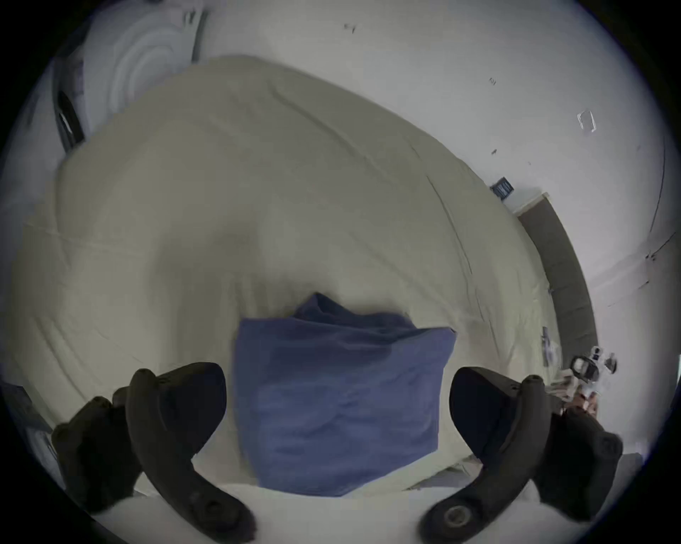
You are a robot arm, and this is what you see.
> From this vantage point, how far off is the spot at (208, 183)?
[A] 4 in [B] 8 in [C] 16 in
B
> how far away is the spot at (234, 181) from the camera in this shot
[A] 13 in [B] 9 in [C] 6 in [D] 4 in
B
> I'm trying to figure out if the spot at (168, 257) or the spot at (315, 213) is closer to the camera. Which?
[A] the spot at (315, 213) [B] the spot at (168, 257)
B
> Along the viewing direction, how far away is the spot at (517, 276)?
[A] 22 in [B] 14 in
A
